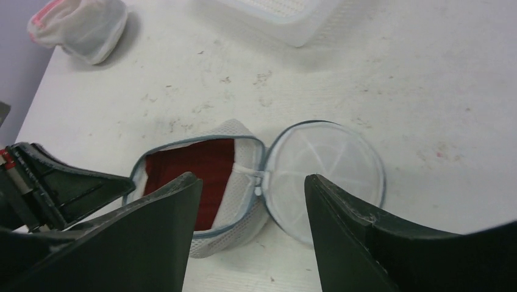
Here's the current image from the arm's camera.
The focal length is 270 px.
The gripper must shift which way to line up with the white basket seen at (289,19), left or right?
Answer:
right
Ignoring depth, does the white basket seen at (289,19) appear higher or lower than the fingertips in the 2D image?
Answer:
higher
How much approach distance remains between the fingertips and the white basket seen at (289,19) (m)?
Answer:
0.274
